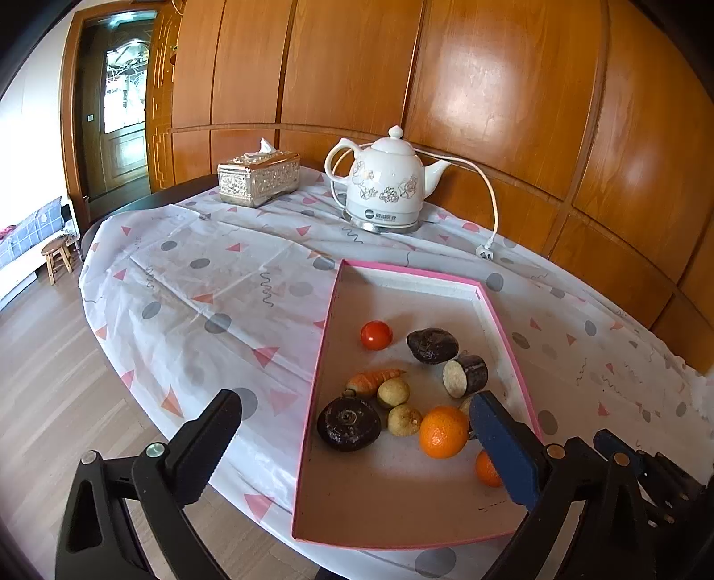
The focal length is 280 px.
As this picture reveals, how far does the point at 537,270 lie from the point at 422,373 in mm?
398

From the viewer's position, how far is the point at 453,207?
0.54 m

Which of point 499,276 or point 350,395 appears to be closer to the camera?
point 350,395

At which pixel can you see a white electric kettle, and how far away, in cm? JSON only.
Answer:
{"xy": [386, 188], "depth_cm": 43.0}

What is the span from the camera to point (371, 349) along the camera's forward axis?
0.838 ft

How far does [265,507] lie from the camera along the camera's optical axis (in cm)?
15.9

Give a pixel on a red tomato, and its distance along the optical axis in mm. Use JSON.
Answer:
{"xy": [376, 335], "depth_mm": 251}

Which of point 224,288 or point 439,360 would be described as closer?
point 439,360

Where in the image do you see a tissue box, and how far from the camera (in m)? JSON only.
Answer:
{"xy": [259, 176], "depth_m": 0.491}

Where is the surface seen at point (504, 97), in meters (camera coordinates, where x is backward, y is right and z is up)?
(-0.352, 0.294, 0.416)

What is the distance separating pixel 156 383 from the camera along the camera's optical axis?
0.695ft

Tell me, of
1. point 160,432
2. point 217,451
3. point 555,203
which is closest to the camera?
point 217,451

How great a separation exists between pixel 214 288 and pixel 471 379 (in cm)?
30.0

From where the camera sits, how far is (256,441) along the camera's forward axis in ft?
0.60

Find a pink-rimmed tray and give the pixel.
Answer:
(328, 339)

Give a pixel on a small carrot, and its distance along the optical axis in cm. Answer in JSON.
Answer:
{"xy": [373, 379], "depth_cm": 21.6}

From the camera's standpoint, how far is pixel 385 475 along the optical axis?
0.17 metres

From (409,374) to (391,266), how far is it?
0.15 meters

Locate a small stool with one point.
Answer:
(55,245)

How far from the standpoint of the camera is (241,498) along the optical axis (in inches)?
6.33

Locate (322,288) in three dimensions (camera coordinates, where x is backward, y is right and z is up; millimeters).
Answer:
(-335, -39, 27)

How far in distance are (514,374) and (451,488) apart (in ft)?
0.41

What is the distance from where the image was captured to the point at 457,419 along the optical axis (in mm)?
172
